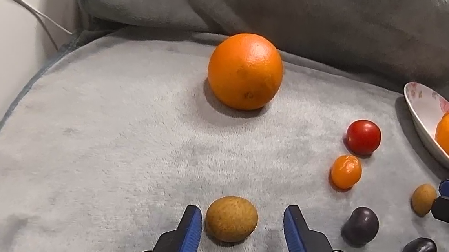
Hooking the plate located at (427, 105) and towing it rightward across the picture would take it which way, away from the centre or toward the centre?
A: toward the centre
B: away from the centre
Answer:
B
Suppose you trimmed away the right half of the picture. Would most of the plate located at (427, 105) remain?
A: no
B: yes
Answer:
A
